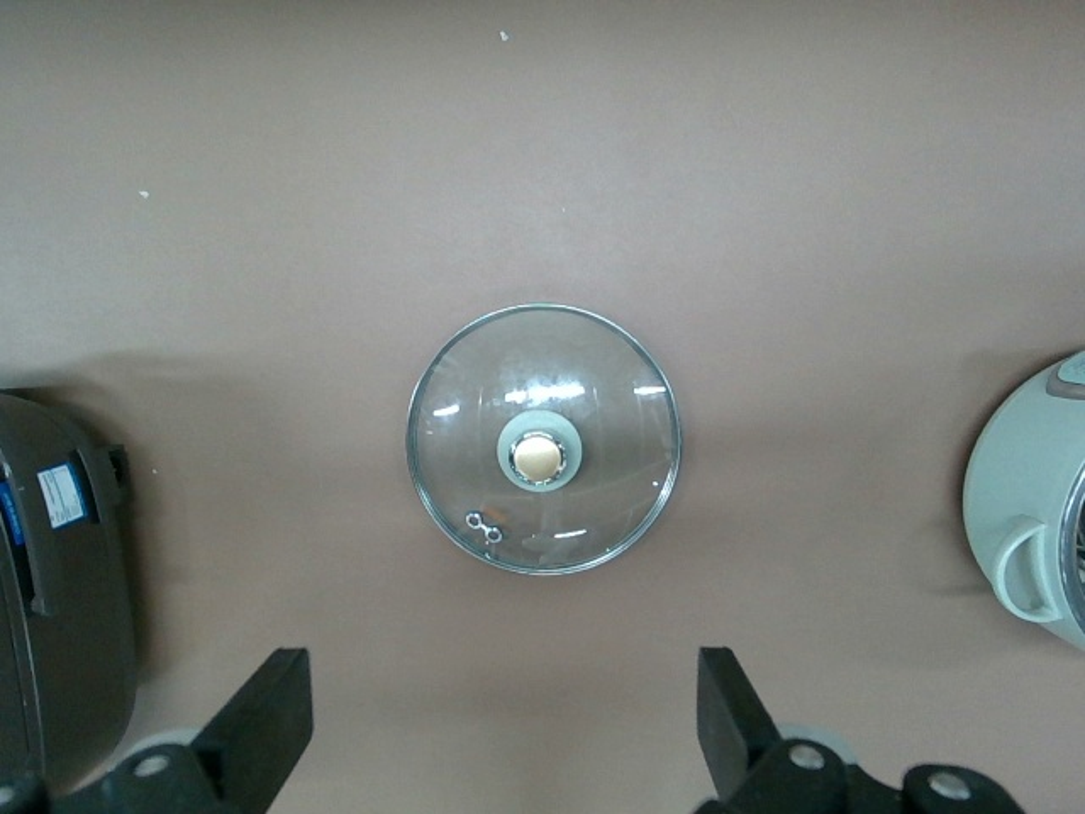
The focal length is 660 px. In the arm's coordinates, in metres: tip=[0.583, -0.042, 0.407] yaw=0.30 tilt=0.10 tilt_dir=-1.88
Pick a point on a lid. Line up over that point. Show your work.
Lid: pixel (545, 436)
Where the gripper would land: (563, 405)
Offset right in the picture ≈ -0.015 m
Offset up in the picture ≈ -0.022 m
Picture right, in the arm's axes = (cos(yaw), sin(yaw)) = (cos(0.30), sin(0.30)) = (0.955, 0.296)
Picture up, in the arm's axes = (-sin(yaw), cos(yaw)) = (-0.296, 0.955)
Move = offset right × picture right + offset up × picture up = -0.015 × (0.955, 0.296) + (-0.022) × (-0.296, 0.955) = (-0.008, -0.025) m
New position = tip + move = (0.583, -0.042) + (-0.008, -0.025) = (0.575, -0.067) m
Length of the move = √((-0.008)² + (-0.025)²) = 0.026 m
Lined up to begin with (within 0.02 m)? 0.026 ≥ 0.02, so no
